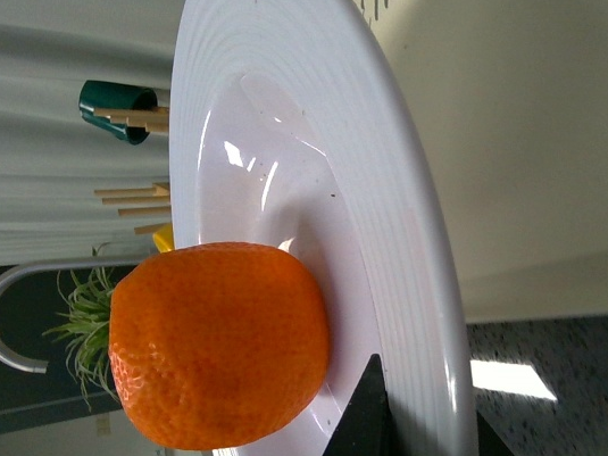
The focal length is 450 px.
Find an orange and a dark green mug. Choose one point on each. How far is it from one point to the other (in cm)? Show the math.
Orange: at (219, 330), depth ~ 12.2 cm
Dark green mug: at (108, 94), depth ~ 52.7 cm
Offset across the image ~ 33.2 cm
Depth offset = 52.7 - 12.2 = 40.5 cm
Straight-line distance = sqrt(offset across the image**2 + depth offset**2) = sqrt(33.2**2 + 40.5**2) = 52.4 cm
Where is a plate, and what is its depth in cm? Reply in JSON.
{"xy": [298, 157], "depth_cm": 14.8}
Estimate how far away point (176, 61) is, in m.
0.17
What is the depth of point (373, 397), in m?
0.09
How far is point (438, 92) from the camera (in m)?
0.21
